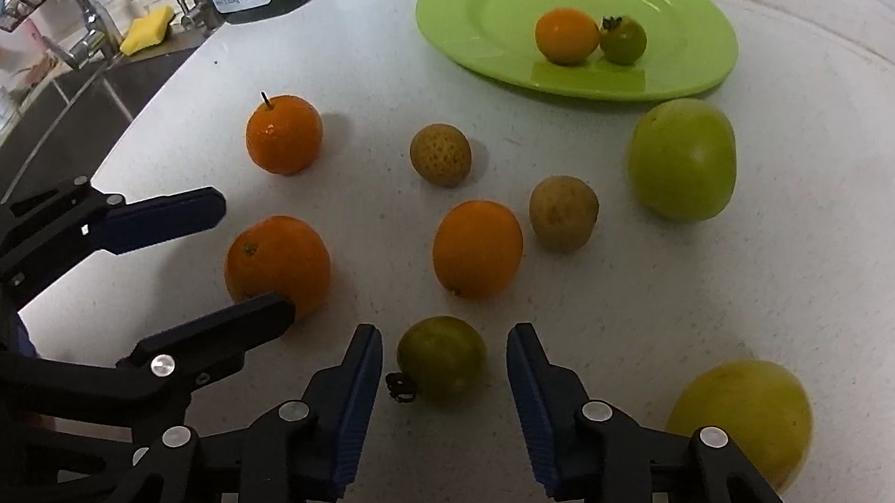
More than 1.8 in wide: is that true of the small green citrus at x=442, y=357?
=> Nope.
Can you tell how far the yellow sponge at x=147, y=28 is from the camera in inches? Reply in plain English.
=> The yellow sponge at x=147, y=28 has a depth from the camera of 15.9 in.
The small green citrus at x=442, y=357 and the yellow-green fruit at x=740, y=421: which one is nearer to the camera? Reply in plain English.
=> Between the small green citrus at x=442, y=357 and the yellow-green fruit at x=740, y=421, the one that comes first in depth is the yellow-green fruit.
